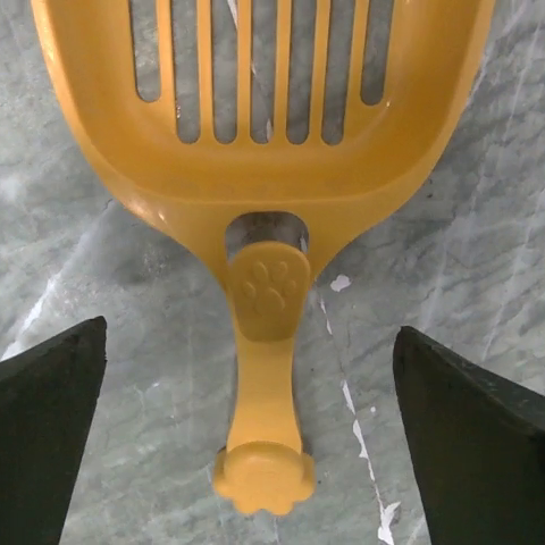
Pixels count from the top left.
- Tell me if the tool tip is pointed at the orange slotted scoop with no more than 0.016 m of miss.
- nope
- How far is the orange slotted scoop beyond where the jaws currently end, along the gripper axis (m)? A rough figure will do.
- ~0.03 m
